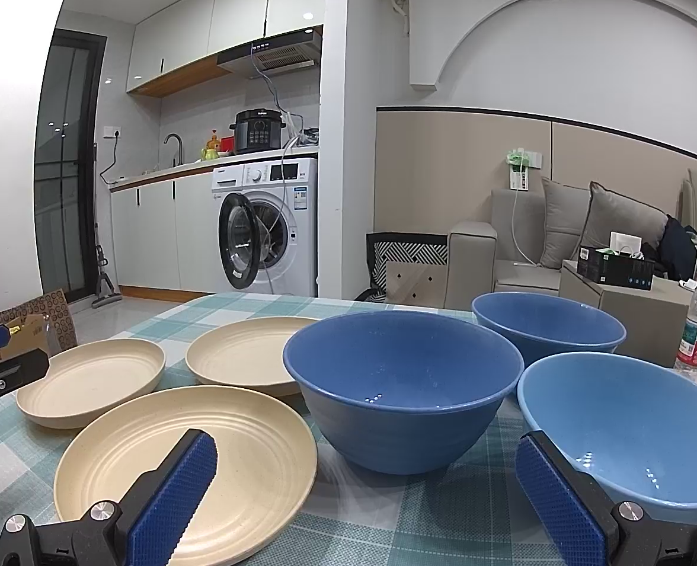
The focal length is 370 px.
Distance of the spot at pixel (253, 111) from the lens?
Roughly 180.9 centimetres.
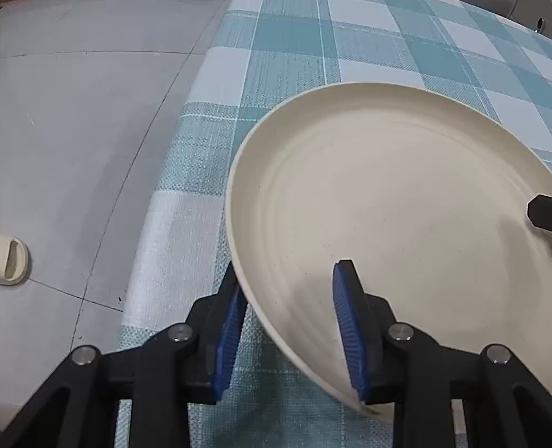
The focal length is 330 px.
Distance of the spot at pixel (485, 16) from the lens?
Roughly 35.6 centimetres.
